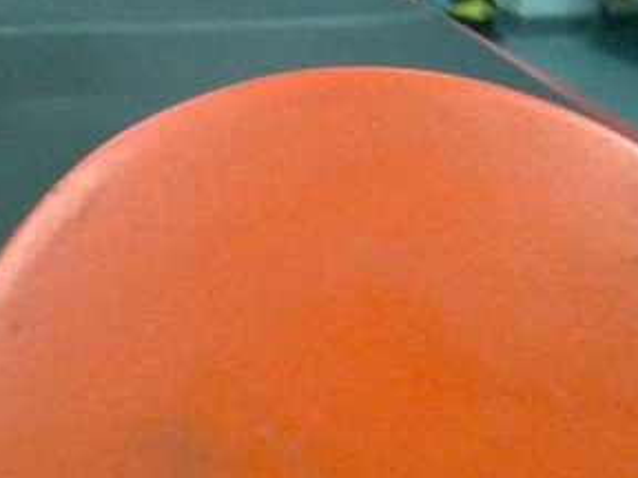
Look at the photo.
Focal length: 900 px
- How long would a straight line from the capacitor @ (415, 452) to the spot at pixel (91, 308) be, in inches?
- 1.0 in.
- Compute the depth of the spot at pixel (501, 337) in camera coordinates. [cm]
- 6.8 cm.
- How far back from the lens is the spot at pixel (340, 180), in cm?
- 7.2 cm.
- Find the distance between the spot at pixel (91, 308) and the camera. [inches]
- 2.5 in.
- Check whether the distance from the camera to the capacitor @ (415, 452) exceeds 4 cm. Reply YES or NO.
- YES.
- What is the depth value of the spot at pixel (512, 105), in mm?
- 79 mm.
